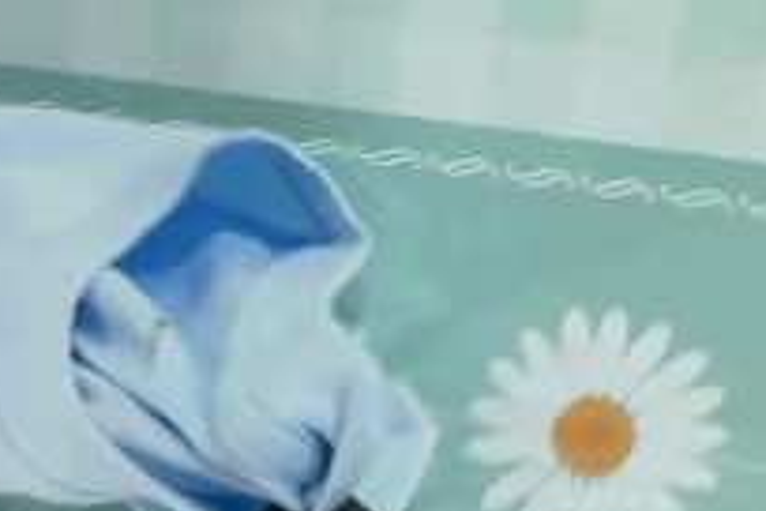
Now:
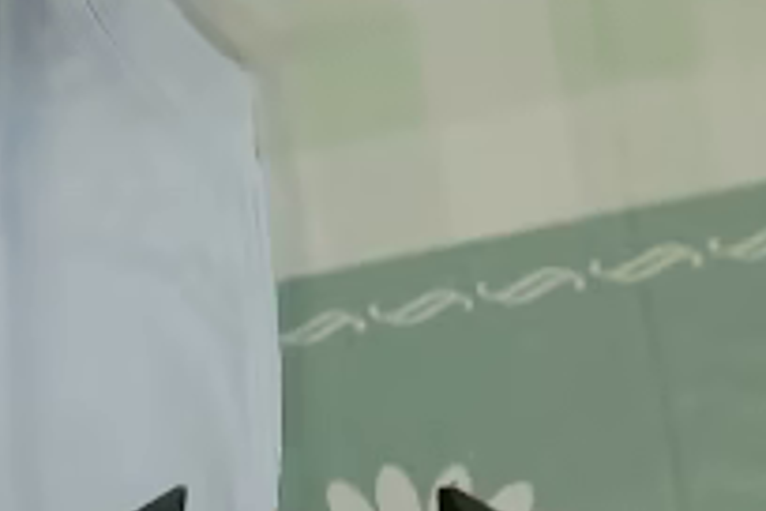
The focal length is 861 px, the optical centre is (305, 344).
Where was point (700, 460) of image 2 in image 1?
out of view
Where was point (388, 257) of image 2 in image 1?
[664, 153]
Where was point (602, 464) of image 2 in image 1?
[755, 347]
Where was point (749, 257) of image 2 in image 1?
out of view
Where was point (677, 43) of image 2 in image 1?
out of view
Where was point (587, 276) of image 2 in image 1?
out of view
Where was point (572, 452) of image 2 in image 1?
[737, 333]
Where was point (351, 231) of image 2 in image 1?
[645, 125]
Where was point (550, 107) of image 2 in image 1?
out of view
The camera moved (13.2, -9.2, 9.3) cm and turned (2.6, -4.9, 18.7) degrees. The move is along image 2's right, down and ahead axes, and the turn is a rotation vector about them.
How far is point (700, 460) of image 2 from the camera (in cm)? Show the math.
Match in image 1: out of view, so can't triangulate
Depth ≈ 27.8 cm
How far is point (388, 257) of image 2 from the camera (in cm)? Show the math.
Match in image 1: (664, 153)
Lens distortion: small
With the camera's turn undone = (664, 153) rotated by (-2.6, 4.9, -18.7) degrees = (670, 68)
Shift in x = 670 − 388 = 282 px
Pixels from centre = 670 − 305 = 365 px
Depth = (focal length × move right − pixels from centre × move ahead) ÷ shift = (861 × 13.2 − 365 × 9.3) ÷ 282 = (11365.2 − 3394.5) ÷ 282 = 7970.7 ÷ 282 = 28.3 cm
